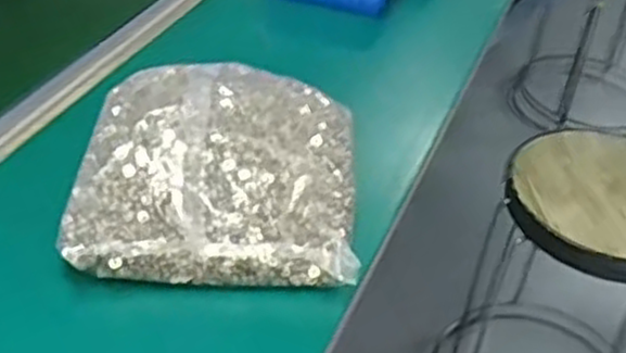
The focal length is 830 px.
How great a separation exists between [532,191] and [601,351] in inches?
20.49

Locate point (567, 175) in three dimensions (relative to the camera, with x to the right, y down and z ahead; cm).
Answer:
(35.5, -0.1, 114.2)

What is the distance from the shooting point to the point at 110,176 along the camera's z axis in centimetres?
58.4

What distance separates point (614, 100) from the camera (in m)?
2.128

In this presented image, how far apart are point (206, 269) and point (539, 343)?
109.7cm

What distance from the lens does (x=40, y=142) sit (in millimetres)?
673

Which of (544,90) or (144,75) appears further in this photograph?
(544,90)

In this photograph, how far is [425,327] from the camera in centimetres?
146.4

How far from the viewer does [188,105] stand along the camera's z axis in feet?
2.036

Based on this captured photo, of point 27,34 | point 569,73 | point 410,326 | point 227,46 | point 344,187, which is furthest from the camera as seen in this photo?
point 569,73

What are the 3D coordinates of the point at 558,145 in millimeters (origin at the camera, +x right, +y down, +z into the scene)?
(347, -45, 1162)

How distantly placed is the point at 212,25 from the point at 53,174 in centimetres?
29.9

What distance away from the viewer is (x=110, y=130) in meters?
0.614

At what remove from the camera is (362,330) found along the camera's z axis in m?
1.384

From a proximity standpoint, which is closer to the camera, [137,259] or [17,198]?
[137,259]

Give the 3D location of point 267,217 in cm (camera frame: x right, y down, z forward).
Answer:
(-3.2, 2.9, 58.1)

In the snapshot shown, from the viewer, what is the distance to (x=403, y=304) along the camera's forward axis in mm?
1454

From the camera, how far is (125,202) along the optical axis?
1.884ft

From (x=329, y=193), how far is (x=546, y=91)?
5.053ft

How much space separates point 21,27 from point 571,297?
103.0 centimetres

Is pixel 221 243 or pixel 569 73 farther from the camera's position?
pixel 569 73

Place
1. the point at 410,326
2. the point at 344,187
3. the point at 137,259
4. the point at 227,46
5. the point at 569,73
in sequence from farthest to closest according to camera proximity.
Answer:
1. the point at 569,73
2. the point at 410,326
3. the point at 227,46
4. the point at 344,187
5. the point at 137,259

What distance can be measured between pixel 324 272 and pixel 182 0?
44.0 centimetres
